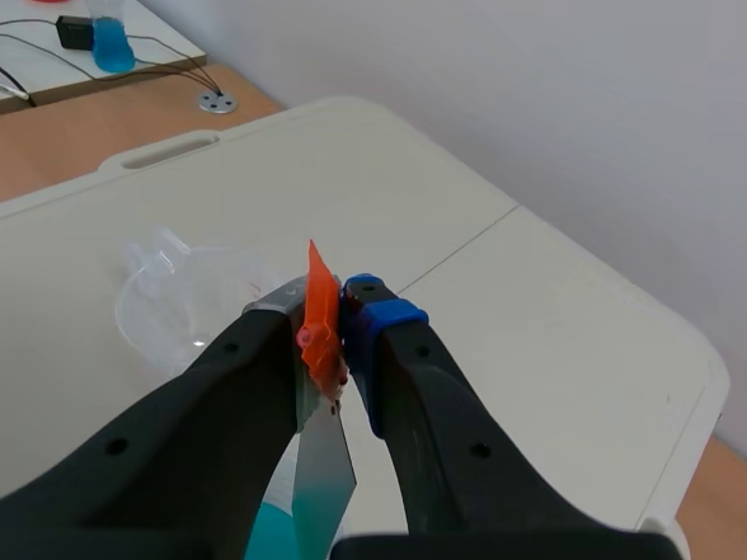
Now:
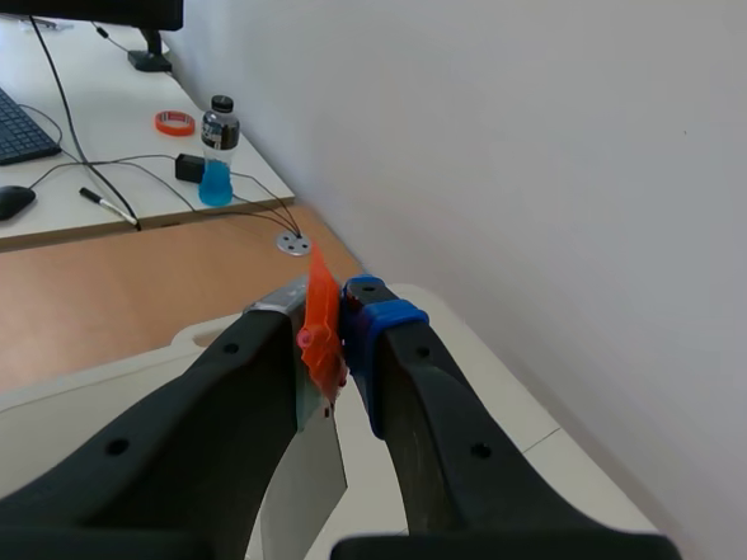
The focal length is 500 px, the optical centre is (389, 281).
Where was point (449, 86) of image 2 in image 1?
out of view
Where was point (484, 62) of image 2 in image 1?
out of view
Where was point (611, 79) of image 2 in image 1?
out of view
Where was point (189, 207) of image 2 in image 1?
[88, 76]
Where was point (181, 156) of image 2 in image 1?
[60, 19]
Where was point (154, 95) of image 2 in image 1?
out of view
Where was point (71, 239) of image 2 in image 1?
out of view
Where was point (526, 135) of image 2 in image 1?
out of view
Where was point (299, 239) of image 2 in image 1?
[220, 97]
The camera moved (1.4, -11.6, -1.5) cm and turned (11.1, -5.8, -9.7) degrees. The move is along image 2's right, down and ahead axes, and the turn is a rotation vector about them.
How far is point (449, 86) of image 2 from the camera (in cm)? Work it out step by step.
In image 1: out of view, so can't triangulate
Depth ≈ 74.1 cm
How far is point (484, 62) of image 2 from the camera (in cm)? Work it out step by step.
In image 1: out of view, so can't triangulate
Depth ≈ 68.3 cm
